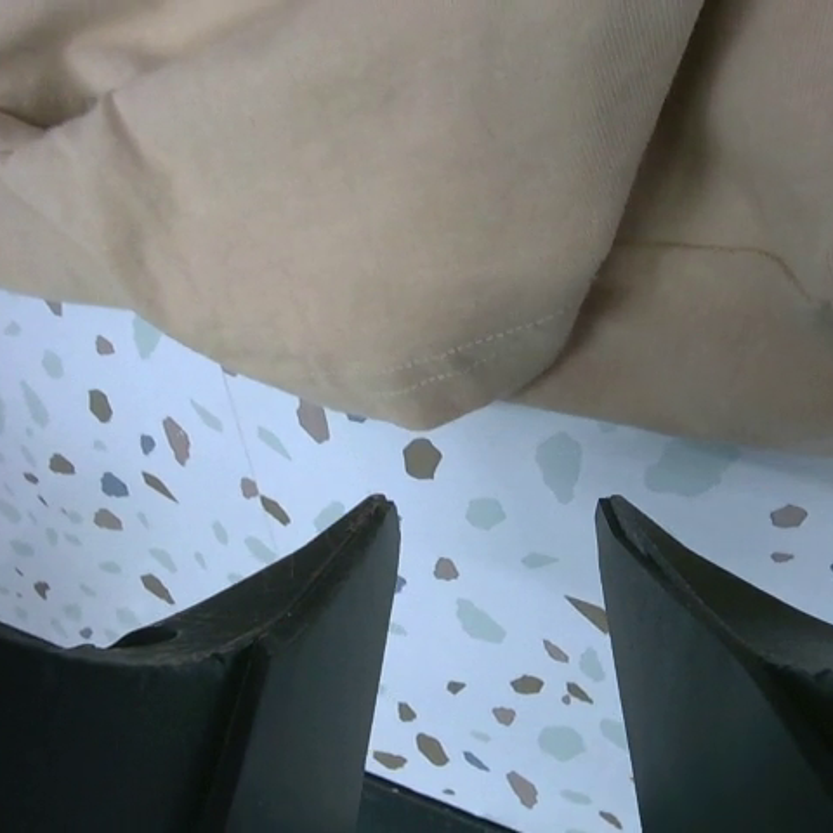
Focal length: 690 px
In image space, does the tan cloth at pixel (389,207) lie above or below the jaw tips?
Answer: above
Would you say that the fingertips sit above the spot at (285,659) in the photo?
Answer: yep
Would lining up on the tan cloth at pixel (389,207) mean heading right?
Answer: nope
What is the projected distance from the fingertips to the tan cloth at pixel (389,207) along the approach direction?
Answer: around 3.0cm
